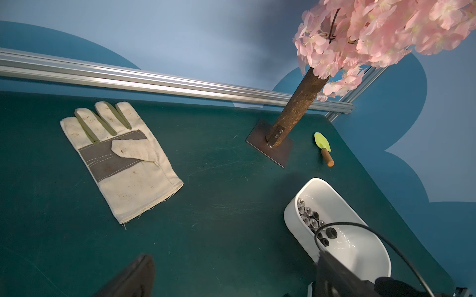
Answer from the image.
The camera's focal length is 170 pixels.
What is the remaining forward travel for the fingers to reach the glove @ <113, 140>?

Close to 24.9 centimetres.

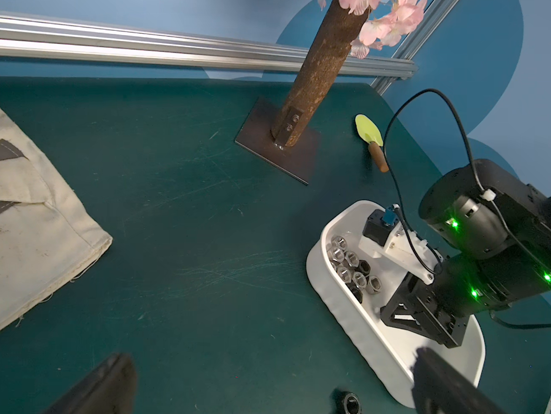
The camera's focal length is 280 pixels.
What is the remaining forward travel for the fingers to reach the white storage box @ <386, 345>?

Close to 14.3 centimetres.

